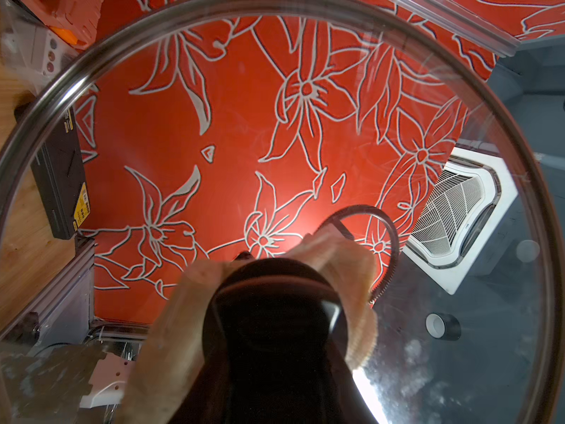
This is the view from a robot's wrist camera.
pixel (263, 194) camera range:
26 in
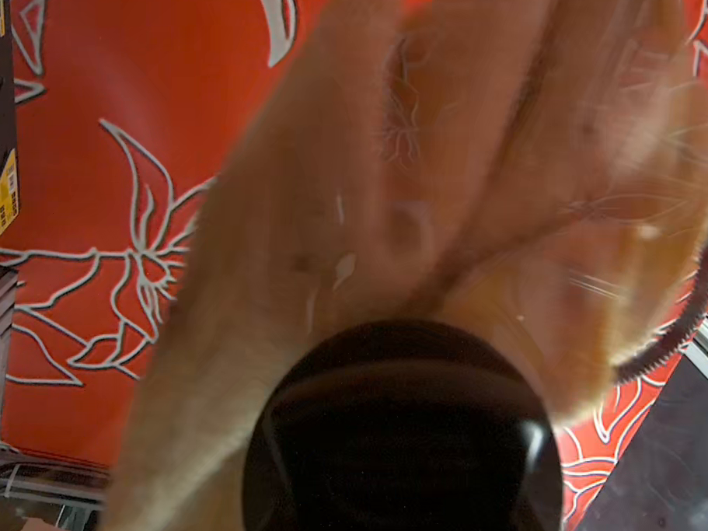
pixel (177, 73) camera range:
23 in
